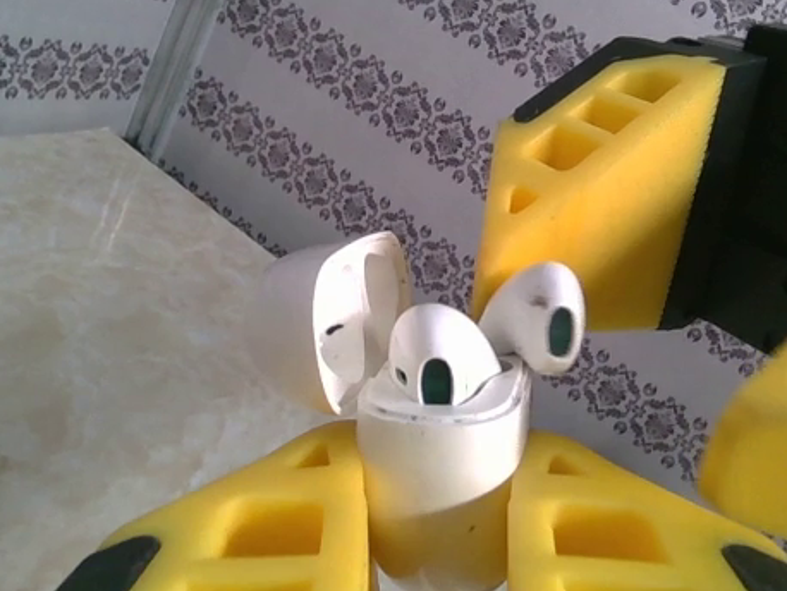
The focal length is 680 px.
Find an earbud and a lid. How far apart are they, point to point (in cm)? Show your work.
Earbud: pixel (533, 318), depth ≈ 8.5 cm
Lid: pixel (334, 301), depth ≈ 8.5 cm
Difference in the image plane ≈ 2.5 cm
Depth difference = 8.5 − 8.5 = 0.0 cm
Total distance = √(difference in the image plane² + depth difference²) = √(2.5² + 0.0²) = 2.5 cm
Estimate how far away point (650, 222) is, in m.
0.127
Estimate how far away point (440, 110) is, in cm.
74.5
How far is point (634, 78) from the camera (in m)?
0.130
